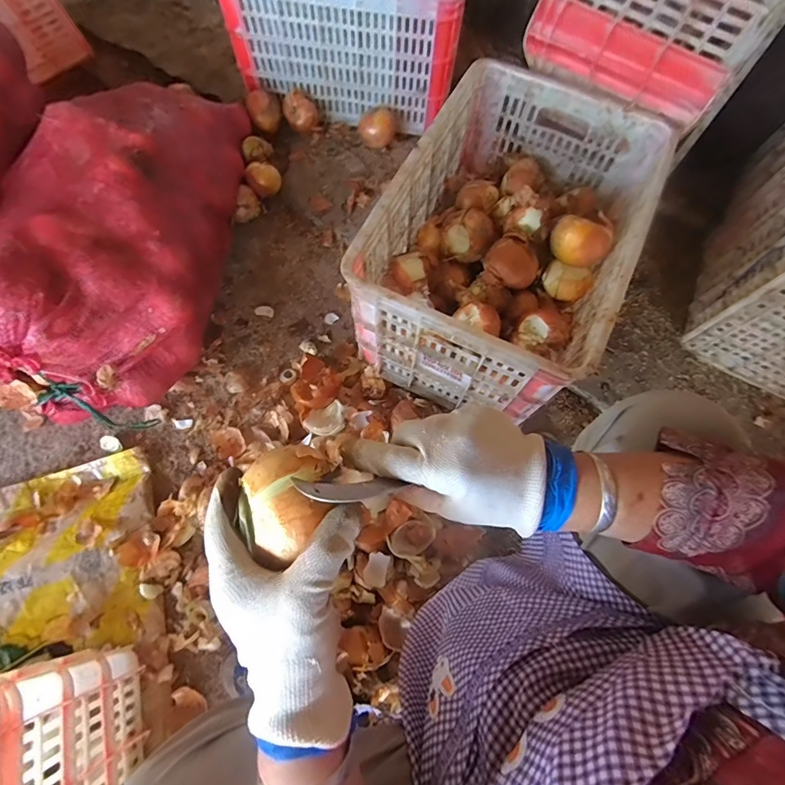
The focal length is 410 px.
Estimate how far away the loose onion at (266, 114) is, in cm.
97.7
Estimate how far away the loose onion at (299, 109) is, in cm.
99.7
